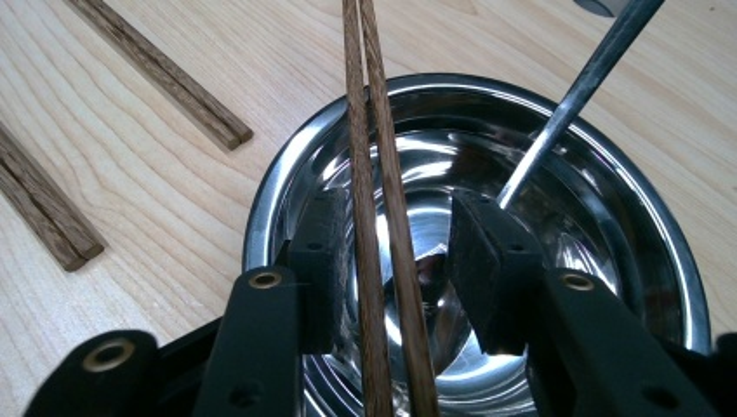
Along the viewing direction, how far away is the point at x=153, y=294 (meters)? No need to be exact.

0.14 m

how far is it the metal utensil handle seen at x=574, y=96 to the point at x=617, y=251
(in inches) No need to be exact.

2 in

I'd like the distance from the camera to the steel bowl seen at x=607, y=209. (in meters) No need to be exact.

0.13 m

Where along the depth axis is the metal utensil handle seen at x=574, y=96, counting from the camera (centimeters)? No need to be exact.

13 cm

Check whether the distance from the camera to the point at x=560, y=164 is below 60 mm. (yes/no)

no

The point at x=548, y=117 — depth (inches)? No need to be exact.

5 in

